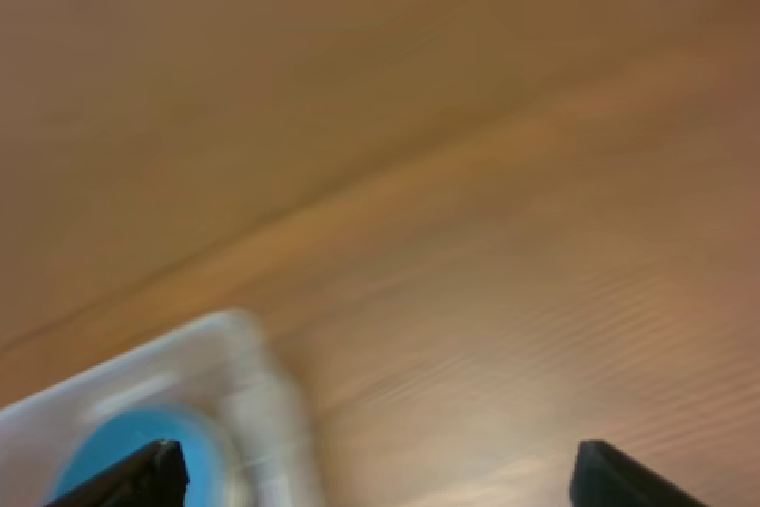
the container @ (x=204, y=368) lateral side: Left.
the container @ (x=204, y=368) depth: 48.9 centimeters.
